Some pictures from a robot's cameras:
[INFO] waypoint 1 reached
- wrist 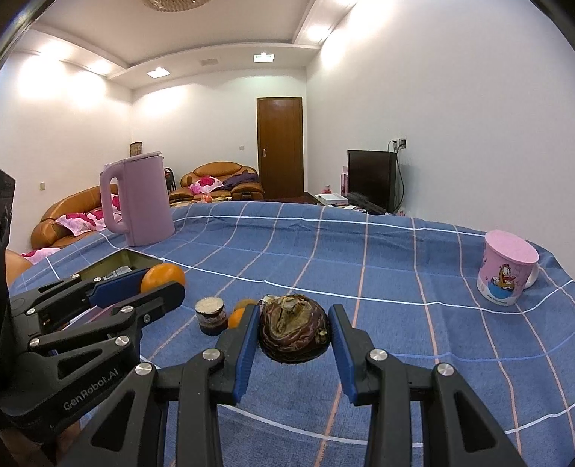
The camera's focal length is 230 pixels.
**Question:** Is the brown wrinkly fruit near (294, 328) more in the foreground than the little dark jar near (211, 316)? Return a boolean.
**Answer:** true

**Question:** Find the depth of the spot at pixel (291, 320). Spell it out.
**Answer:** ten centimetres

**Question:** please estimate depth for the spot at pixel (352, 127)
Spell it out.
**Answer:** two hundred thirty-two centimetres

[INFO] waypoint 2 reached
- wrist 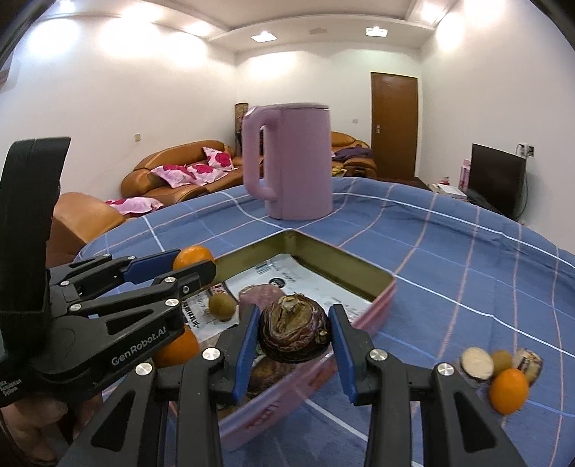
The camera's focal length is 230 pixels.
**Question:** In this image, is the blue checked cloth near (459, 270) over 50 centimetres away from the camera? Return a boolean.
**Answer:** false

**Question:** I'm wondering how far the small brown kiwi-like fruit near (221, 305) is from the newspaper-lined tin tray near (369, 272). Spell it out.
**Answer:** fourteen centimetres

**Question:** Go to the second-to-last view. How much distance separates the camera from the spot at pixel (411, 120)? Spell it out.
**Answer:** one hundred thirty-three centimetres

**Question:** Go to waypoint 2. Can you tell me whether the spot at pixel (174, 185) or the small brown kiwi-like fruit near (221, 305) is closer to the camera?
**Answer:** the small brown kiwi-like fruit near (221, 305)

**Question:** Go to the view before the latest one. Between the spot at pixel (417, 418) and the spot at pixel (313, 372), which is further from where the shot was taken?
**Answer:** the spot at pixel (313, 372)

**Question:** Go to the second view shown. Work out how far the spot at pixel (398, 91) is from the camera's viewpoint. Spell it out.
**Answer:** three hundred twenty-five centimetres

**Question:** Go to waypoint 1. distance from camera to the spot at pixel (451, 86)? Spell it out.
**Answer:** eighty-five centimetres

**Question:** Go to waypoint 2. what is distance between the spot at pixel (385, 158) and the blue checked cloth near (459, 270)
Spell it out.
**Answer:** four hundred twenty-one centimetres

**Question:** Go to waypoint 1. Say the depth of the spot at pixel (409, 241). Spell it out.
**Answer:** thirty-six centimetres

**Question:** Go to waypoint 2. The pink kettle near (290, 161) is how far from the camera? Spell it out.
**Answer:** thirty-eight centimetres

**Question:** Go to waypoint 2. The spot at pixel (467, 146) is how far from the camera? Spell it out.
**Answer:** one hundred eighty-one centimetres

